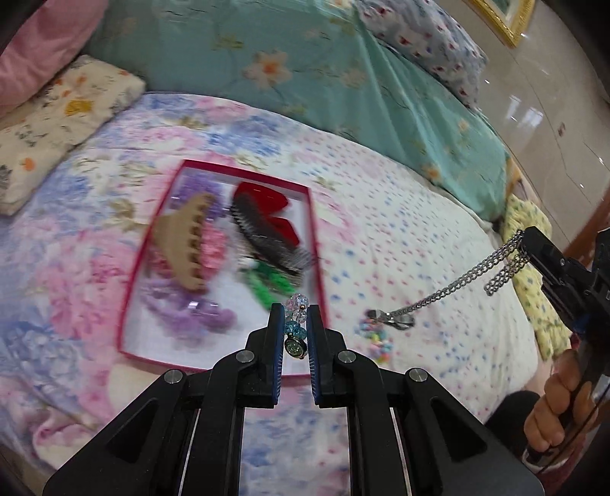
**Question:** Please tell me the depth of the spot at x=496, y=237 as seen from the camera.
[A] 117.8 cm
[B] 78.1 cm
**Answer:** [B]

**Question:** Please tell me the depth of the spot at x=445, y=248 as seen from the camera.
[A] 48.1 cm
[B] 87.5 cm
**Answer:** [A]

**Question:** Please tell me the depth of the spot at x=427, y=265 as seen from the camera.
[A] 41.4 cm
[B] 24.3 cm
**Answer:** [A]

**Question:** Please tell me the depth of the spot at x=276, y=218 as seen from the camera.
[A] 68.4 cm
[B] 32.7 cm
**Answer:** [B]

**Question:** Please tell me the depth of the spot at x=330, y=313 as seen from the camera.
[A] 29.0 cm
[B] 19.0 cm
**Answer:** [A]

**Question:** Please tell me the depth of the spot at x=243, y=341 as seen from the camera.
[A] 13.1 cm
[B] 22.9 cm
[C] 40.1 cm
**Answer:** [B]

